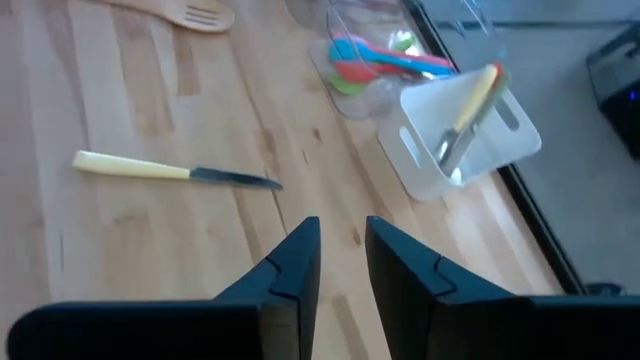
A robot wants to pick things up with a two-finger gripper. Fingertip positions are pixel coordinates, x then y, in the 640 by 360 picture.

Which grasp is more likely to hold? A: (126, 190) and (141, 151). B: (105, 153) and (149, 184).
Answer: A

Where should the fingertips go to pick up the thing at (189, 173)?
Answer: [[137, 187], [144, 155]]

